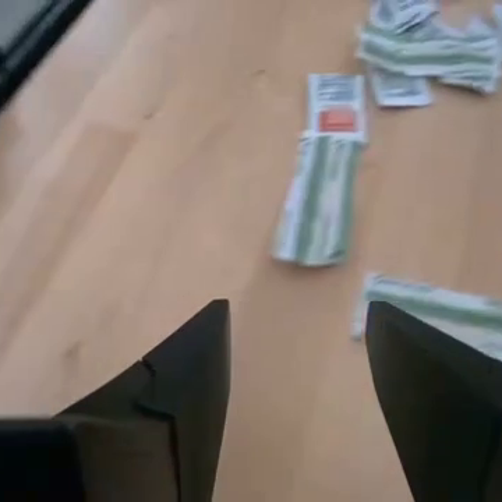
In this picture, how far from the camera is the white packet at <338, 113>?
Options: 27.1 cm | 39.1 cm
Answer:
27.1 cm
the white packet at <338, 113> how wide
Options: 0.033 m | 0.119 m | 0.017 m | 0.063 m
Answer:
0.033 m
